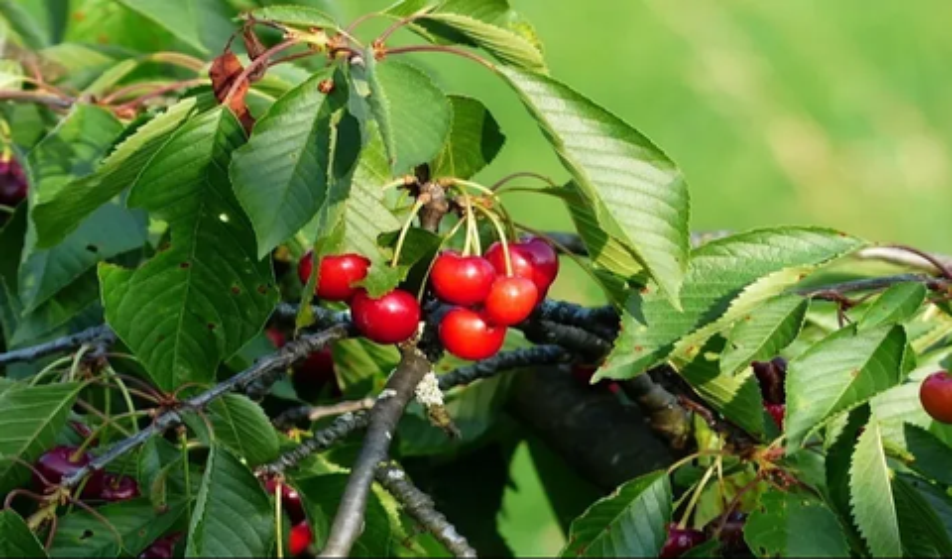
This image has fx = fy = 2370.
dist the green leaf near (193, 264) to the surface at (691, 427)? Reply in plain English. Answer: Somewhere around 23.3cm.
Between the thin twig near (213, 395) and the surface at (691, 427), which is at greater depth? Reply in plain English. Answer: The surface at (691, 427), I'd say.
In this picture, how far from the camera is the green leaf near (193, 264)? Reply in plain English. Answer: Looks like 73.2cm.
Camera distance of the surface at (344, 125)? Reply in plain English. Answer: Around 68.3cm.
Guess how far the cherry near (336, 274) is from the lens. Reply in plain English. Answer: Maybe 73.4cm.
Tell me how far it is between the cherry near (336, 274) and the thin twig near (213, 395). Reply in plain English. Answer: Estimated: 5.4cm.
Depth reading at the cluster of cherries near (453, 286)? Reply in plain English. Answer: 73.3cm or so.
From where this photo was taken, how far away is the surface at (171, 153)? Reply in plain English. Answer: It's 70.4cm away.
